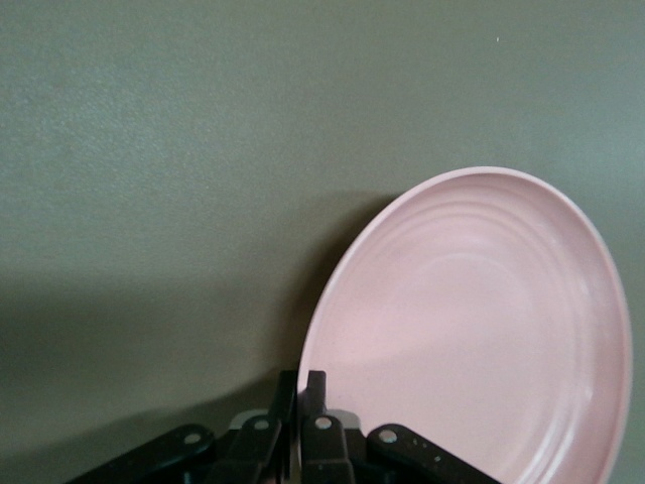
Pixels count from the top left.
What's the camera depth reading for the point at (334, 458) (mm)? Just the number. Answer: 95
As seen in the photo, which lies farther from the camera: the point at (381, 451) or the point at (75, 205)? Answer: point at (75, 205)
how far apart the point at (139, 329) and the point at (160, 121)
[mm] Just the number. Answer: 74
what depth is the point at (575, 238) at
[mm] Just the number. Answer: 202
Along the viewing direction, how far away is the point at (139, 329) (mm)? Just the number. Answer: 136
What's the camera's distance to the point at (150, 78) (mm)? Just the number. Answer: 135
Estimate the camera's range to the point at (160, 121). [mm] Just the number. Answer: 137
